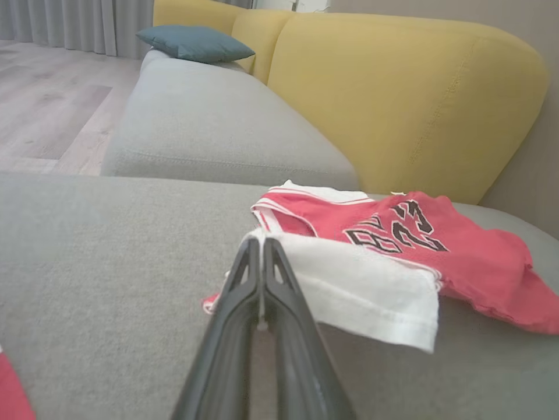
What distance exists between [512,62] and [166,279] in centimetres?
72.3

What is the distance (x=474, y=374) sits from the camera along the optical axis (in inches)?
8.60

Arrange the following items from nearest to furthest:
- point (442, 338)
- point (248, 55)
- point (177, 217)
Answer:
point (442, 338), point (177, 217), point (248, 55)

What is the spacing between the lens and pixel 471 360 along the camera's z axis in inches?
8.98

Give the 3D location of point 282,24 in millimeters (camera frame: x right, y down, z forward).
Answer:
(15, -926, 1449)

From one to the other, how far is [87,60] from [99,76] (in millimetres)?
672

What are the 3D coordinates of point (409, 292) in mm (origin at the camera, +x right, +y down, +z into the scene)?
(62, 40, 138)

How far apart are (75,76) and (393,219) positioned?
101.41 inches

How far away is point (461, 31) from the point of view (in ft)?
1.886

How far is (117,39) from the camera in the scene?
295.1 centimetres

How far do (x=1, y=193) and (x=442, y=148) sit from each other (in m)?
0.727

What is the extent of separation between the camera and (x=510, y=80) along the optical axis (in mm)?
577

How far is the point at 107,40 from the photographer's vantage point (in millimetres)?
2886

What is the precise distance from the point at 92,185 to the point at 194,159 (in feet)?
0.757

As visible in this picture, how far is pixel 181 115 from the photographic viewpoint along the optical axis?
0.632 meters

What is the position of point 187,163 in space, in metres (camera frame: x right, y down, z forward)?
(-0.171, -0.088, 0.526)

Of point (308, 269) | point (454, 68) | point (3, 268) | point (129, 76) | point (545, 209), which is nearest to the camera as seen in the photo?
point (308, 269)

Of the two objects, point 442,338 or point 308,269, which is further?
point 442,338

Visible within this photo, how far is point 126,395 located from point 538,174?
2.909 ft

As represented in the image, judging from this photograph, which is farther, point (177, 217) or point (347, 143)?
point (347, 143)

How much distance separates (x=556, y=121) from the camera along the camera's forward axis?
651 millimetres

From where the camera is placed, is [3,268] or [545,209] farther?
[545,209]

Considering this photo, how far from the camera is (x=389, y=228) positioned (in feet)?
1.020
